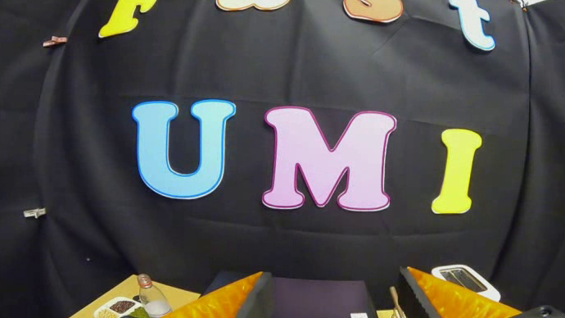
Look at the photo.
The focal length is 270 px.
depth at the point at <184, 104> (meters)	0.732
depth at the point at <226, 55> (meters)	0.719
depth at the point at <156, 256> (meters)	0.760
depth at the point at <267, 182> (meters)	0.724
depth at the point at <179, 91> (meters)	0.732
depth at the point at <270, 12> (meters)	0.704
